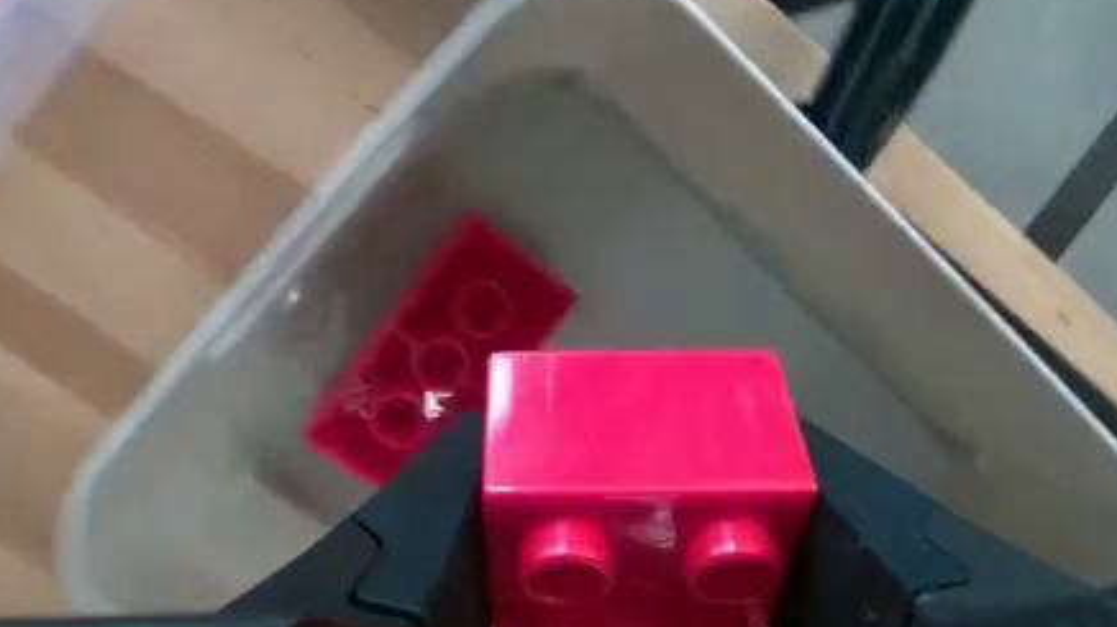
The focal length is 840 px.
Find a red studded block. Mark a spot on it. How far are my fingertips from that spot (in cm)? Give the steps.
Where the fingertips would meet: at (620, 444), depth ≈ 10.9 cm
Red studded block: at (652, 487), depth ≈ 7.8 cm
Ahead = object depth − fingertip depth = 7.8 − 10.9 = -3.1 cm
Right of the fingertips ≈ 0.0 cm
Down from the fingertips ≈ -0.1 cm
Distance = √(ahead² + right² + down²) = √((-3.1)² + 0.0² + (-0.1)²) = 3.1 cm
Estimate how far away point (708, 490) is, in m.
0.078
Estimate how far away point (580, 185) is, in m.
0.218
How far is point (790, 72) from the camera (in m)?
0.216
